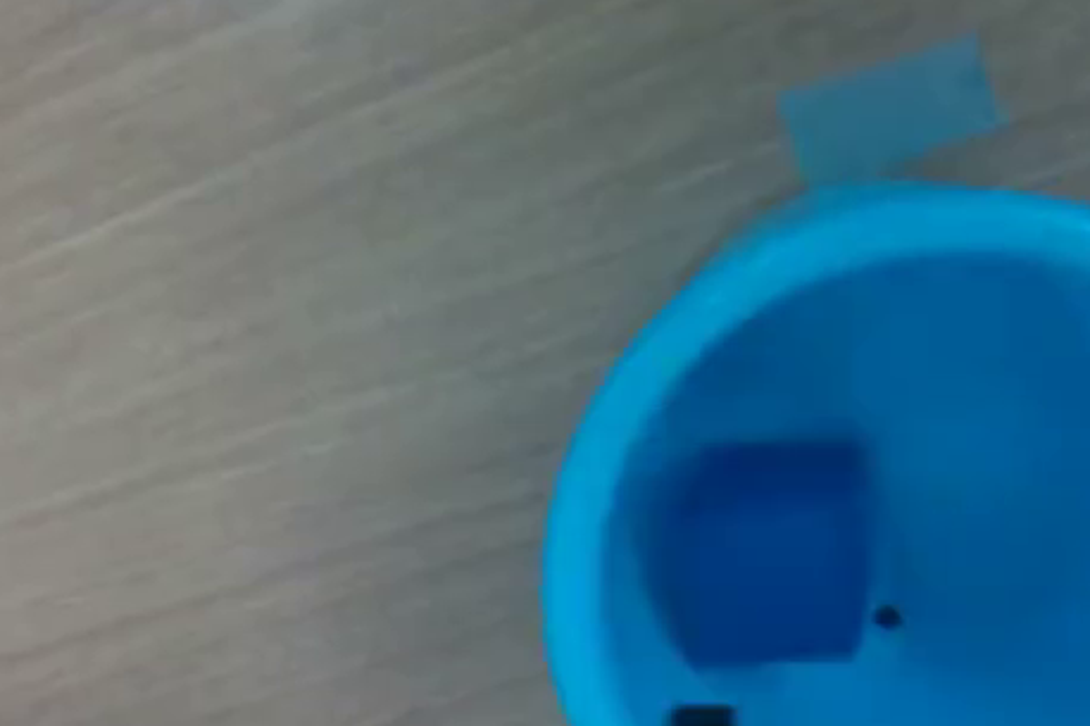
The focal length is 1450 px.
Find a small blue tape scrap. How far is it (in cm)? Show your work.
Location: (860, 124)
Edge pixels: (793, 146), (989, 86)
Size in the image = √((989 − 793)² + (146 − 86)²) = 205 px
True size ≈ 3.3 cm
Depth = focal length × true size ÷ size in the image = 1450 × 3.3 ÷ 205 = 23.3 cm
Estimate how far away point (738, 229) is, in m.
0.244
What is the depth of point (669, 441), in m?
0.239
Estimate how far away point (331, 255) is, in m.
0.248
